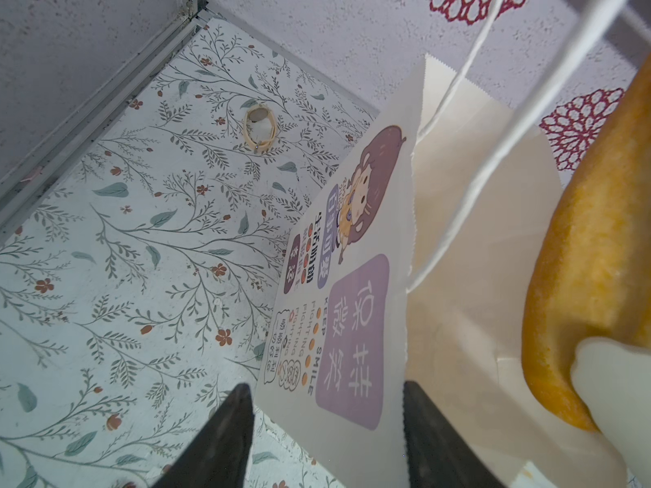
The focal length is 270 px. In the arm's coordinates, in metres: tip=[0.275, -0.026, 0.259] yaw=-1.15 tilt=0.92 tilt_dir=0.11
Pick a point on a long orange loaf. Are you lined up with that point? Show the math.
Long orange loaf: pixel (638, 277)
Going straight down, the gripper lands at: (243, 374)
Offset right in the picture ≈ 0.134 m
Offset up in the picture ≈ 0.043 m
Picture right, in the arm's axes = (cos(yaw), sin(yaw)) = (cos(-1.15), sin(-1.15)) = (0.408, -0.913)
Picture up, in the arm's axes = (-sin(yaw), cos(yaw)) = (0.913, 0.408)
Move = offset right × picture right + offset up × picture up = 0.134 × (0.408, -0.913) + 0.043 × (0.913, 0.408) = (0.094, -0.105) m
New position = tip + move = (0.275, -0.026) + (0.094, -0.105) = (0.369, -0.131) m
Length of the move = √(0.094² + (-0.105)²) = 0.141 m
Lined up (within 0.02 m)? 0.141 ≥ 0.02, so no
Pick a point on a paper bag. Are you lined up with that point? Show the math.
Paper bag: pixel (337, 367)
Going straight down, the gripper lands at: (243, 374)
Offset right in the picture ≈ 0.022 m
Offset up in the picture ≈ 0.010 m
Picture right, in the arm's axes = (cos(yaw), sin(yaw)) = (cos(-1.15), sin(-1.15)) = (0.408, -0.913)
Picture up, in the arm's axes = (-sin(yaw), cos(yaw)) = (0.913, 0.408)
Move = offset right × picture right + offset up × picture up = 0.022 × (0.408, -0.913) + 0.010 × (0.913, 0.408) = (0.018, -0.016) m
New position = tip + move = (0.275, -0.026) + (0.018, -0.016) = (0.293, -0.042) m
Length of the move = √(0.018² + (-0.016)²) = 0.024 m
Lined up (within 0.02 m)? 0.024 ≥ 0.02, so no
